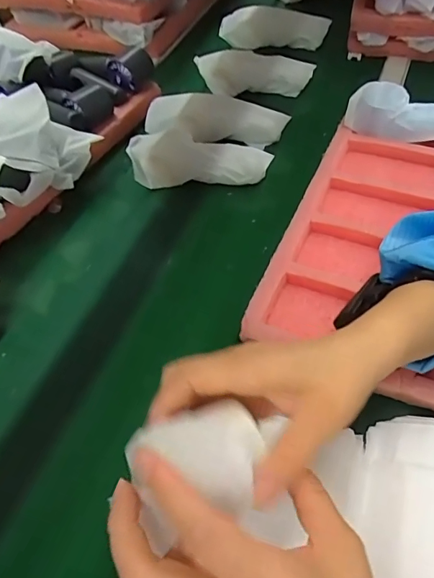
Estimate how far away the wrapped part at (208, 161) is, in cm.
60.9
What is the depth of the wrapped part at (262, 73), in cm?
73.7
